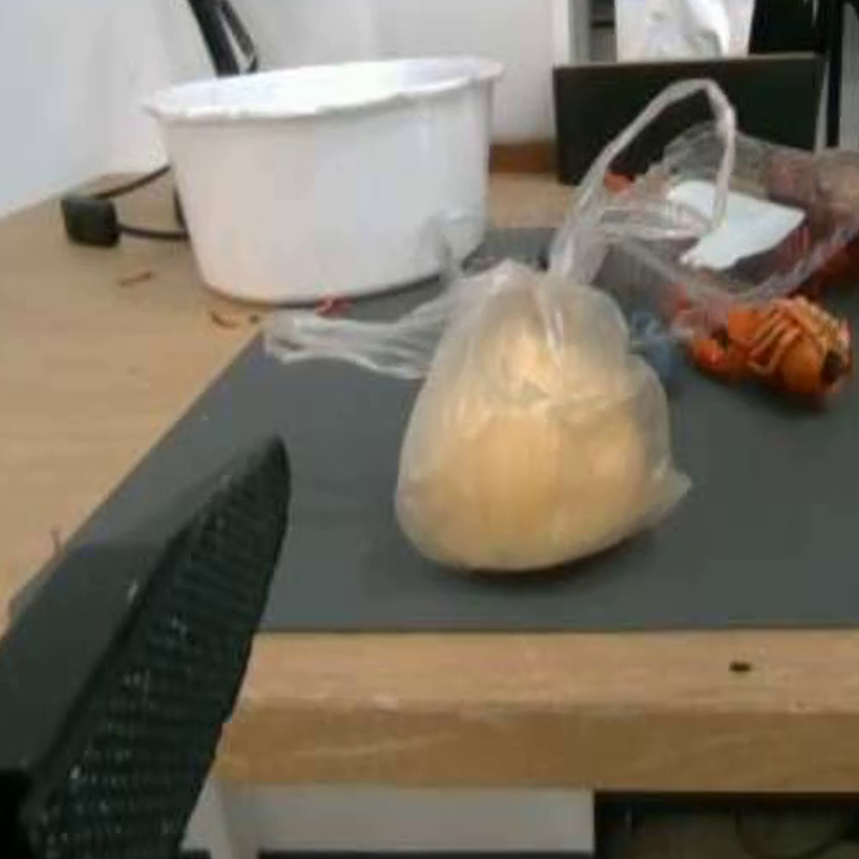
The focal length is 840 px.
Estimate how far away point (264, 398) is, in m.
0.399
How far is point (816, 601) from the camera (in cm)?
25.5
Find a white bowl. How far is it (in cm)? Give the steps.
Position in the image: (331, 176)
Edges: (181, 200), (485, 160)
Size in the image = sqrt((485 - 181)^2 + (200 - 160)^2) = 307 px
Real size: about 18.2 cm
Depth = focal length * real size / size in the image = 840 * 18.2 / 307 = 49.8 cm
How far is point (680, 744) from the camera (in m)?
0.226
